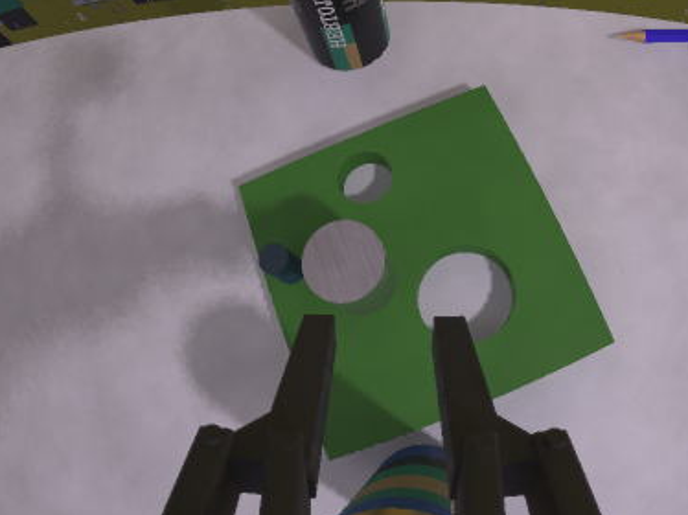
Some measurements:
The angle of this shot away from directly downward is 18 degrees.
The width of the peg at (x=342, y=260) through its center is 36 millimetres.
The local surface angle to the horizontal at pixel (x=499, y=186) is 0 degrees.
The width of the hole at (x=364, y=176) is 30 millimetres.
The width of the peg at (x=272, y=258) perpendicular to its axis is 15 millimetres.
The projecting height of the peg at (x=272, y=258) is 28 millimetres.
